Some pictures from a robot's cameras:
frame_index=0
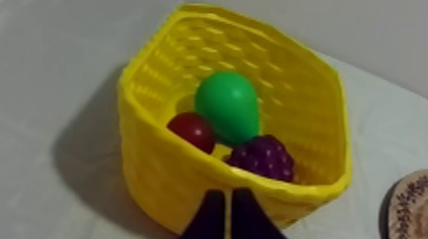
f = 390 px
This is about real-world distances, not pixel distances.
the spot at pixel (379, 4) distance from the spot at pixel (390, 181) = 31 cm
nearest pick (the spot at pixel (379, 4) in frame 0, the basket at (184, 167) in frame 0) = The basket at (184, 167) in frame 0
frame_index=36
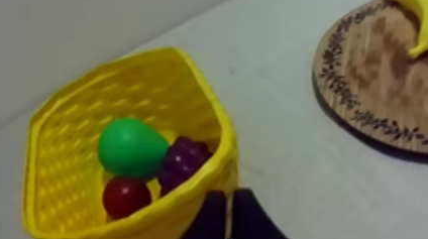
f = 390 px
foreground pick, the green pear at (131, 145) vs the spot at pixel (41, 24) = The green pear at (131, 145)
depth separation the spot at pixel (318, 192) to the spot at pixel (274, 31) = 22 cm
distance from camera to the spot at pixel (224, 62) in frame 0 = 42 cm
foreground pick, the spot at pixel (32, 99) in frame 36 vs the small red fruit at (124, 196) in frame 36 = The small red fruit at (124, 196) in frame 36
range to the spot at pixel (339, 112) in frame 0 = 34 cm
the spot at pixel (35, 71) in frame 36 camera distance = 61 cm
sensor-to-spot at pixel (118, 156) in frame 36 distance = 37 cm
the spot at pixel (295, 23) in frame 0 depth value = 64 cm
